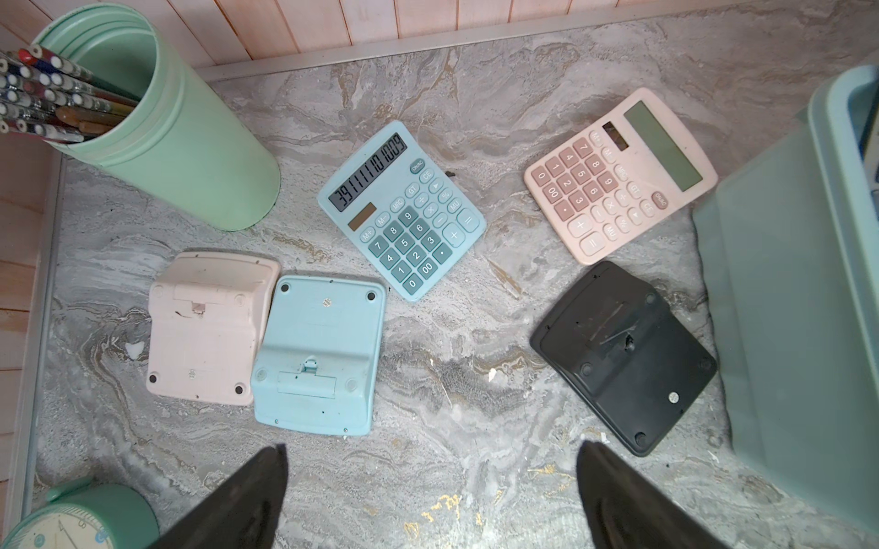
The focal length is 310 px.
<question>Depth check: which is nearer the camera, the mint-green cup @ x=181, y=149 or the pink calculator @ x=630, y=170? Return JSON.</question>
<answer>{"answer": "mint-green cup"}</answer>
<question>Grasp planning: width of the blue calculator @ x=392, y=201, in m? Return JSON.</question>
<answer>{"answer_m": 0.144}</answer>
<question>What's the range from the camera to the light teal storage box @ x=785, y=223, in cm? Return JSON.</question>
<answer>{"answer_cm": 22.1}</answer>
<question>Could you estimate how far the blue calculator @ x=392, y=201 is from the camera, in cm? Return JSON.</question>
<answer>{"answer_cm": 31.8}</answer>
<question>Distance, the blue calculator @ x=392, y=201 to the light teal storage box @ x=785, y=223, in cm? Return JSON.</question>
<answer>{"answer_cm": 31.4}</answer>
